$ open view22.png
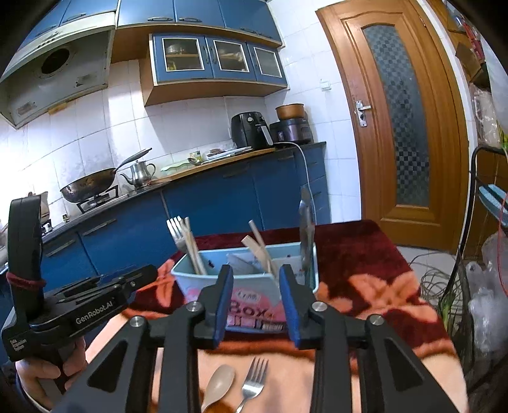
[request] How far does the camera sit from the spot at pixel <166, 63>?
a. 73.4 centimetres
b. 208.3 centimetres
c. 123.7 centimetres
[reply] a. 73.4 centimetres
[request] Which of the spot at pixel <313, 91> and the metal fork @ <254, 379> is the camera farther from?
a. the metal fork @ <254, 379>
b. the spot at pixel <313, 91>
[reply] b. the spot at pixel <313, 91>
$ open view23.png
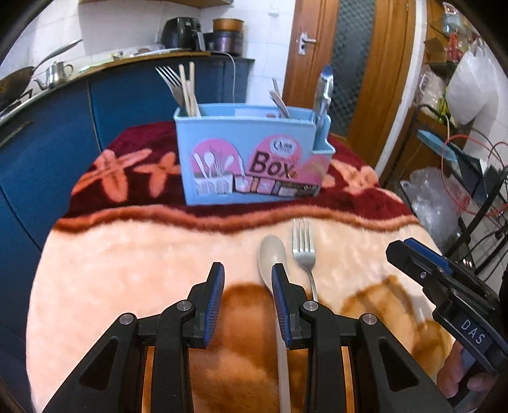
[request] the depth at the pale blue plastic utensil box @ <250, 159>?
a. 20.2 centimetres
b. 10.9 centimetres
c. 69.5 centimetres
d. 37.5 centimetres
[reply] a. 20.2 centimetres
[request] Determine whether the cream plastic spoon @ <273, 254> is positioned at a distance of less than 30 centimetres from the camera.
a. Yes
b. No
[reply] a. Yes
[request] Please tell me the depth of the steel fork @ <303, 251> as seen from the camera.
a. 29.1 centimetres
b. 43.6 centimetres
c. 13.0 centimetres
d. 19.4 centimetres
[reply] d. 19.4 centimetres
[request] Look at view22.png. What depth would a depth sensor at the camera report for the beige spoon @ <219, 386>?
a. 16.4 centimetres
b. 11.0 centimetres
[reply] a. 16.4 centimetres
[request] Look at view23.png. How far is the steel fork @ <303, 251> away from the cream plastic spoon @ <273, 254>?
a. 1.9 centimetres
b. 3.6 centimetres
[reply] b. 3.6 centimetres
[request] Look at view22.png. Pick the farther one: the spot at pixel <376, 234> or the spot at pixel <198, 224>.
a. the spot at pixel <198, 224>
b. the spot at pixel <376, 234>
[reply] a. the spot at pixel <198, 224>
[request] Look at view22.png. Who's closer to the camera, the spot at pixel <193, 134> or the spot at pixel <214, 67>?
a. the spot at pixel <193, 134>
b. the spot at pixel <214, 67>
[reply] b. the spot at pixel <214, 67>
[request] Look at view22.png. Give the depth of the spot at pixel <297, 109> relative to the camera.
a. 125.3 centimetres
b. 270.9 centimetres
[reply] a. 125.3 centimetres
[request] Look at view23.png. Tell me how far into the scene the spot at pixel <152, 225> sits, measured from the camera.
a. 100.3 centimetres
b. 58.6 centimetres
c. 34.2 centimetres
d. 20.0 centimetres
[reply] d. 20.0 centimetres
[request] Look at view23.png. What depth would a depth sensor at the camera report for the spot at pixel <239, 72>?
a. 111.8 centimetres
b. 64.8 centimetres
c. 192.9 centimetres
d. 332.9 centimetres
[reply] a. 111.8 centimetres
